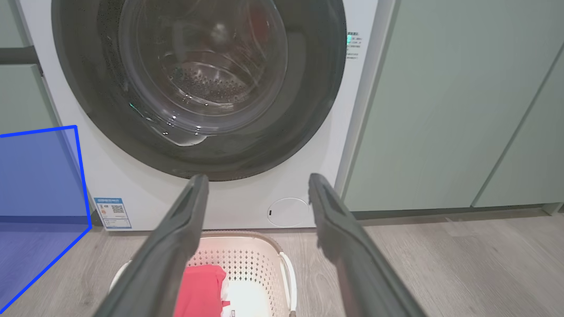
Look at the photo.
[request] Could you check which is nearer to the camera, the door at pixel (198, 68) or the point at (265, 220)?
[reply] the door at pixel (198, 68)
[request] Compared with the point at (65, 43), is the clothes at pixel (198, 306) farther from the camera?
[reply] yes
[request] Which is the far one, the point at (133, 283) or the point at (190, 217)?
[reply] the point at (190, 217)
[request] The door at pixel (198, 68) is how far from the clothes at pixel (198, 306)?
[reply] about 0.449 meters
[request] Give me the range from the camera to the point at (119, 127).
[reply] about 0.477 meters
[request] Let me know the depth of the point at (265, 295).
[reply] about 0.576 meters
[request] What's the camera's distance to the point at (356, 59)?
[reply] about 0.490 meters
